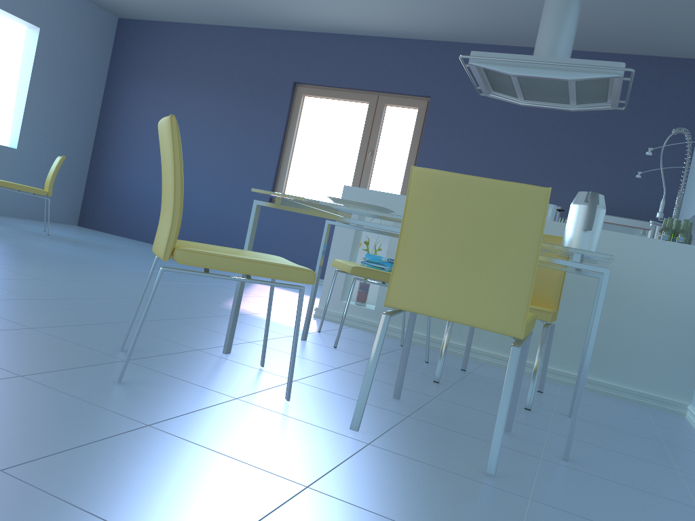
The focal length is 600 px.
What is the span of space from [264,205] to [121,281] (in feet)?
5.37

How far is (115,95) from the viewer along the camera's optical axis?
7.04 metres

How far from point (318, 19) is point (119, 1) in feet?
7.64

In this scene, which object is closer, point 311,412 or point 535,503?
point 535,503

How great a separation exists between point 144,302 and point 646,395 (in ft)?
7.96

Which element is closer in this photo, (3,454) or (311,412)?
(3,454)

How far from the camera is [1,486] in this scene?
92cm

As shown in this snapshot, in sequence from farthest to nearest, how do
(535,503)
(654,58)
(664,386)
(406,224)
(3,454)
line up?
(654,58) > (664,386) > (406,224) > (535,503) > (3,454)

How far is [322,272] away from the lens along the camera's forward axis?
19.5ft

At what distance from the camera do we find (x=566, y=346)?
3.04 meters

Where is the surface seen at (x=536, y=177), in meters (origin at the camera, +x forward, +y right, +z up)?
(5.25, 1.65, 0.73)

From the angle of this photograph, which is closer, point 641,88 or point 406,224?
point 406,224

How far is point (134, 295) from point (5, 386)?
1.65 meters

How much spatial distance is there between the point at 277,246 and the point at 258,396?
4522 mm

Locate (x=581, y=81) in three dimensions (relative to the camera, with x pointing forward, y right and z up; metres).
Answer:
(3.21, 1.25, 0.96)

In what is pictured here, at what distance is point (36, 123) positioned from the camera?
20.9ft

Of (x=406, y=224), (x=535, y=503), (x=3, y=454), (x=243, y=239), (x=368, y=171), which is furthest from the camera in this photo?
(x=243, y=239)

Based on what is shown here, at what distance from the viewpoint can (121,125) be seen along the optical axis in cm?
699

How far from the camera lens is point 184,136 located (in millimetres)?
6653

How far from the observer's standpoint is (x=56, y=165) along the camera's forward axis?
5.14 meters

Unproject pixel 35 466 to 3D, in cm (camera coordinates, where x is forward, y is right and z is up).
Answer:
(101, -52, -34)

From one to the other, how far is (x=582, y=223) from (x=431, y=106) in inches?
151

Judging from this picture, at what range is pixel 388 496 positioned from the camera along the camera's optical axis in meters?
1.19
